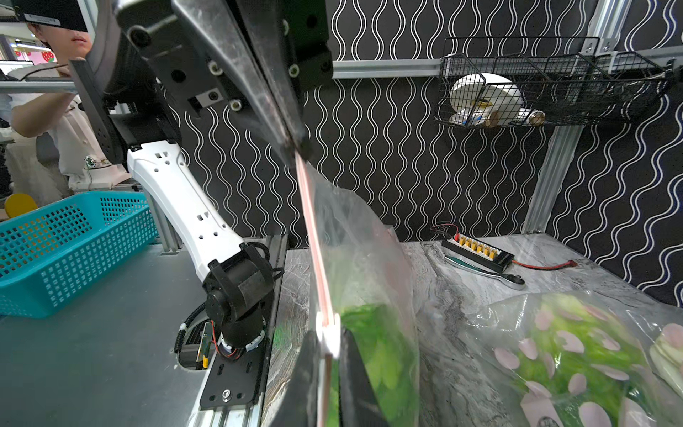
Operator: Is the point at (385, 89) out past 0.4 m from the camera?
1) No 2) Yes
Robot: 2)
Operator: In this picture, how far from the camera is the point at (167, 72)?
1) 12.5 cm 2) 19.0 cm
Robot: 1)
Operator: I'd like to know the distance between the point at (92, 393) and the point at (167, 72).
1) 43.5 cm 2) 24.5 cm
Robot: 1)
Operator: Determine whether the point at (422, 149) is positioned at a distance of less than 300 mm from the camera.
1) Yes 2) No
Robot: 2)
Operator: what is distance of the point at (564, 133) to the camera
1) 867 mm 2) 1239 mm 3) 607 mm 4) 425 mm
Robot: 3)
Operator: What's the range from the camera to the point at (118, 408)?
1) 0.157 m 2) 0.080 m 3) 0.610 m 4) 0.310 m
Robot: 4)
